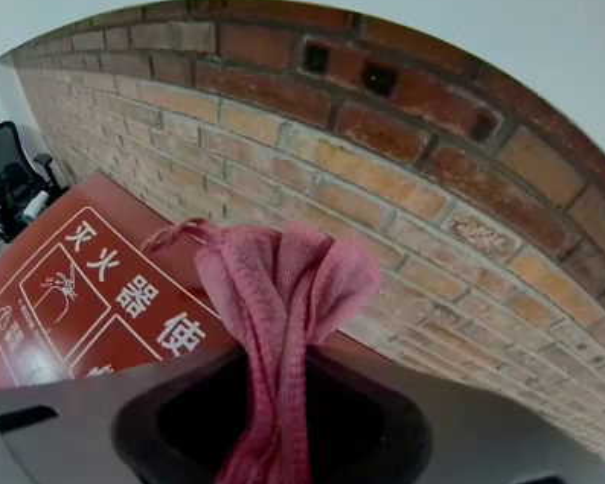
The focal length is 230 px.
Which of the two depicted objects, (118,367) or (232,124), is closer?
(118,367)

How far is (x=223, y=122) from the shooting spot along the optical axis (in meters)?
0.345

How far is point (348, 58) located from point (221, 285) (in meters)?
0.262

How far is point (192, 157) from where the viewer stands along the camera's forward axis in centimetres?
43.9

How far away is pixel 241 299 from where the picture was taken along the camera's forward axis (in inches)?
3.74

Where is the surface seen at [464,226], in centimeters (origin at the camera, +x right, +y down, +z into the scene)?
(21.6, -2.0, 27.9)

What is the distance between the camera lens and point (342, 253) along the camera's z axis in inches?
4.22

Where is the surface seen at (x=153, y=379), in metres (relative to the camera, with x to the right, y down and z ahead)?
(-0.044, 0.043, 0.056)

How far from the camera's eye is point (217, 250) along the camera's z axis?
10.4 centimetres

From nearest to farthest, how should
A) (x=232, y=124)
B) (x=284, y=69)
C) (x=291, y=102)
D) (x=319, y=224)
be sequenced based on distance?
1. (x=284, y=69)
2. (x=291, y=102)
3. (x=232, y=124)
4. (x=319, y=224)

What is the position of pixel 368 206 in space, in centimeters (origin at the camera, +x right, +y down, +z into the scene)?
(9.7, -5.2, 33.3)

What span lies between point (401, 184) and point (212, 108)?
320 mm

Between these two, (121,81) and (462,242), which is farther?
(121,81)

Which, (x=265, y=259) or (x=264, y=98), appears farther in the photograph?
(x=264, y=98)

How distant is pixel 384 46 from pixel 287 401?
29.5 centimetres

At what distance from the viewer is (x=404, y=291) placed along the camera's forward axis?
0.413 metres

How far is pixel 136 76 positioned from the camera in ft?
1.127

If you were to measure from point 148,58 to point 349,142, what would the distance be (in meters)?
0.409

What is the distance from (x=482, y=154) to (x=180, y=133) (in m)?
0.504

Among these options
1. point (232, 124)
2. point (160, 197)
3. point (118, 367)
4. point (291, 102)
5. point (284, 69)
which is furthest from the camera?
point (160, 197)

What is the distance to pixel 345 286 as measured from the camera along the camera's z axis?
0.107 m

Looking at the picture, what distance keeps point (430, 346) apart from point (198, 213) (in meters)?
0.672

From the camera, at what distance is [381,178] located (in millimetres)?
294
